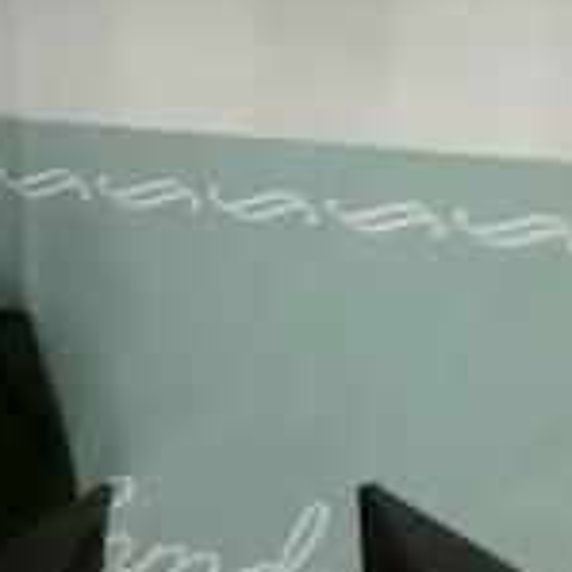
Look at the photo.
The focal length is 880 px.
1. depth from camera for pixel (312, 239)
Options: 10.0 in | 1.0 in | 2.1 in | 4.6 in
10.0 in
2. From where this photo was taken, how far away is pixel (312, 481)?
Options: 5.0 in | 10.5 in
10.5 in
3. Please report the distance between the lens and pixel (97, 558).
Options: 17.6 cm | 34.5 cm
17.6 cm
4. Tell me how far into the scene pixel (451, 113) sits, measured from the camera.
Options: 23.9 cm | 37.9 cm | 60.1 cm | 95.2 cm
23.9 cm
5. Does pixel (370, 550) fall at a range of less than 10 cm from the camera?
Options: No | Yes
No
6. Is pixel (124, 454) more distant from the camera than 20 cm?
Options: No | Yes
Yes
